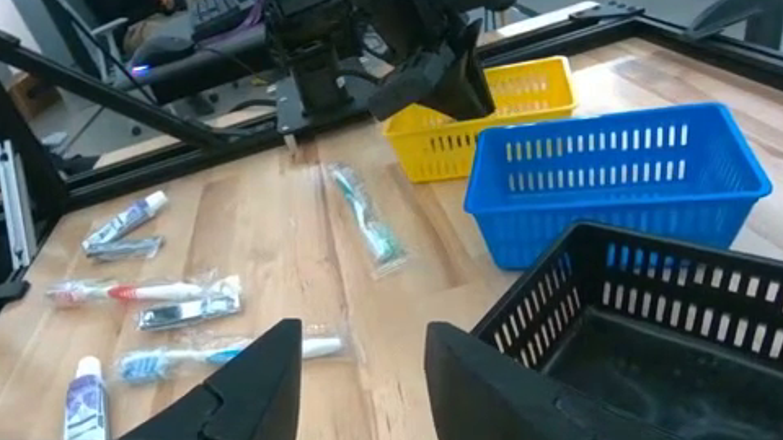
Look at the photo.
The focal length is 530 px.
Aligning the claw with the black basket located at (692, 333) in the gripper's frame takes 174 millimeters right and 75 millimeters down.
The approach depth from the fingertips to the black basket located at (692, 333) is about 135 millimeters.
